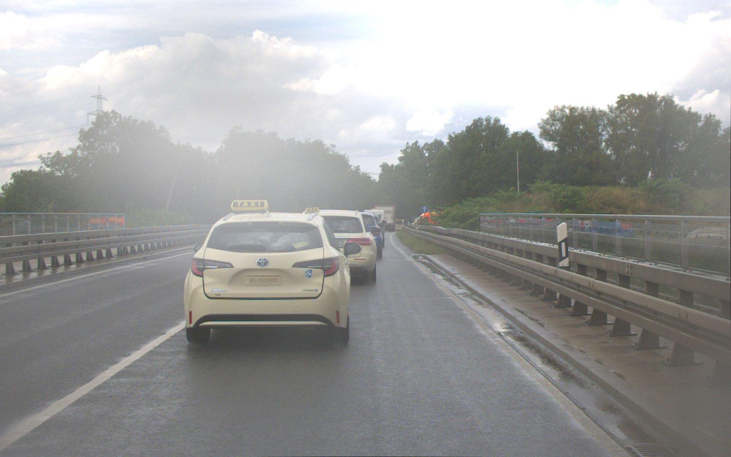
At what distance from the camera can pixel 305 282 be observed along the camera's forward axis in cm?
1308

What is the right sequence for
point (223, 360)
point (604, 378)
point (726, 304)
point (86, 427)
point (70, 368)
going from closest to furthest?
1. point (86, 427)
2. point (726, 304)
3. point (604, 378)
4. point (70, 368)
5. point (223, 360)

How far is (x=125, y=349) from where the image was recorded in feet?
45.0

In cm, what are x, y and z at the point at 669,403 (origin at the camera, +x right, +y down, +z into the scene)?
(225, 131, 958)

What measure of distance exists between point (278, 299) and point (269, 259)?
0.42 metres

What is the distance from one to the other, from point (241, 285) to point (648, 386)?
436cm

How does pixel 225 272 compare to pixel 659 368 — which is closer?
pixel 659 368

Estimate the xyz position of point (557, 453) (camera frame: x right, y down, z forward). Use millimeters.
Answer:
(1208, 1411, 8084)

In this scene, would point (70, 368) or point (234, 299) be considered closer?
point (70, 368)

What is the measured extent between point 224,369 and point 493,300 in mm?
9378

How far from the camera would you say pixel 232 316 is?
42.8 ft

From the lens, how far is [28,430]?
8.86m

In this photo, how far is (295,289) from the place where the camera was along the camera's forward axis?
42.7 feet

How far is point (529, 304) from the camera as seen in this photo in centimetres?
1943

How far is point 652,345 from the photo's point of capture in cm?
1266

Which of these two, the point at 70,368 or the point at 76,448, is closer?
the point at 76,448

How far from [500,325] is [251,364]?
487 centimetres

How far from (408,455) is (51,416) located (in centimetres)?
292

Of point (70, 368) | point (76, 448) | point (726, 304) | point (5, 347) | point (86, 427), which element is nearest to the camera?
point (76, 448)

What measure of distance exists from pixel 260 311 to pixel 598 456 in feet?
18.6

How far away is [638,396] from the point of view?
401 inches

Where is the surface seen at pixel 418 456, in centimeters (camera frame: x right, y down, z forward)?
(34, 141, 799)

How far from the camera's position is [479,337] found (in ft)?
51.3
